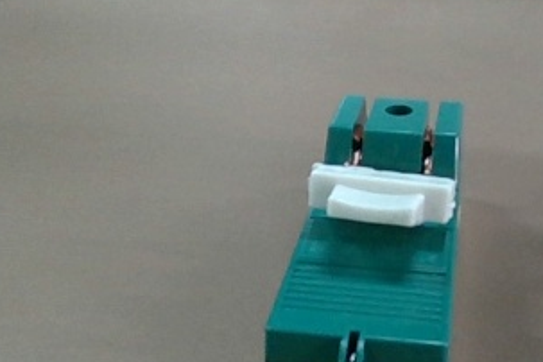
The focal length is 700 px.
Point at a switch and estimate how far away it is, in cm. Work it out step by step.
Pixel: (362, 285)
Edge pixels: (293, 255), (454, 266)
Apparent span = √((454 - 293)² + (266 - 255)²) = 161 px
Real span ≈ 4.3 cm
Distance from the camera = focal length × real span / apparent span = 700 × 4.3 / 161 = 18.7 cm
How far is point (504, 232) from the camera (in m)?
0.25
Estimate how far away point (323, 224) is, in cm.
19.6
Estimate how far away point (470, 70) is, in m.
0.39
